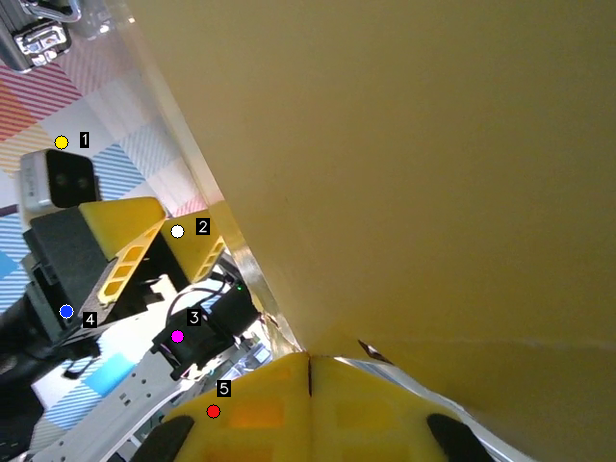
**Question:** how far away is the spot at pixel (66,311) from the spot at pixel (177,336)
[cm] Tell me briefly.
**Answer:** ~30.8 cm

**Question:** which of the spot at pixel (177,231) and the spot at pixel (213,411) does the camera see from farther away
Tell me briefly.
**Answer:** The more distant is the spot at pixel (177,231).

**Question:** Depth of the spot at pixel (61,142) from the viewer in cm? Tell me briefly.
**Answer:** It's about 62.9 cm away.

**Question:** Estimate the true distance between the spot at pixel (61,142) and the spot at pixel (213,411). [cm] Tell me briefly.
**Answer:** approx 71.0 cm

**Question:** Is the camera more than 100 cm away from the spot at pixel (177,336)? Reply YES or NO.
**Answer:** NO

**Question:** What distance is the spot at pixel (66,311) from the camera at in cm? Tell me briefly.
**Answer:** Estimated at 20.8 cm.

